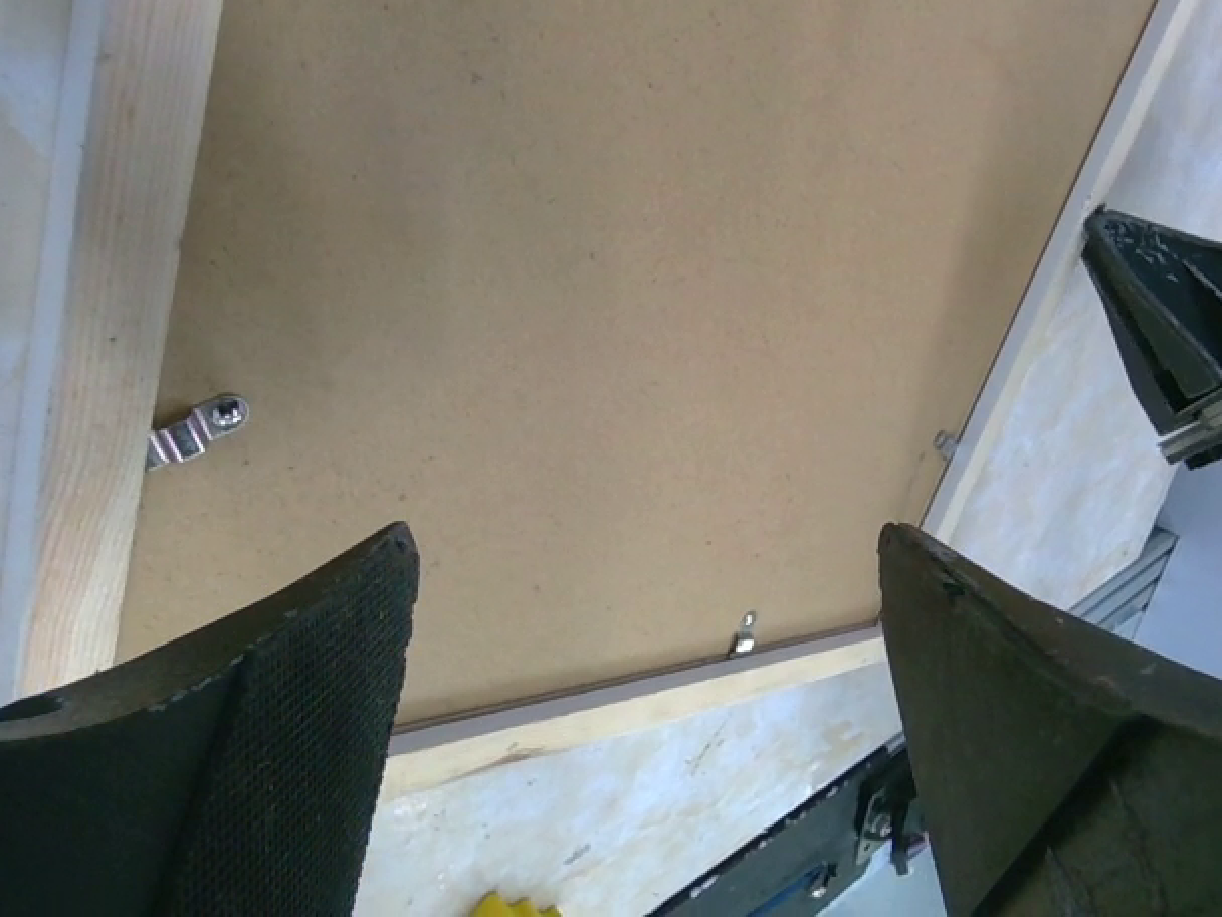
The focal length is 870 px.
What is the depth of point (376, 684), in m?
0.12
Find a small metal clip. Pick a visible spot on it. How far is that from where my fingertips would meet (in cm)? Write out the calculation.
Where the fingertips would meet: pixel (649, 547), depth ~ 14.9 cm
Small metal clip: pixel (181, 439), depth ~ 16.8 cm
Forward = object depth - fingertip depth = 16.8 - 14.9 = 1.9 cm
Right of the fingertips ~ -9.1 cm
Down from the fingertips ~ -1.8 cm
Total distance = sqrt(forward**2 + right**2 + down**2) = sqrt(1.9**2 + (-9.1)**2 + (-1.8)**2) = 9.5 cm
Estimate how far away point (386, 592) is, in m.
0.13
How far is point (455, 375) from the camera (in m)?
0.20
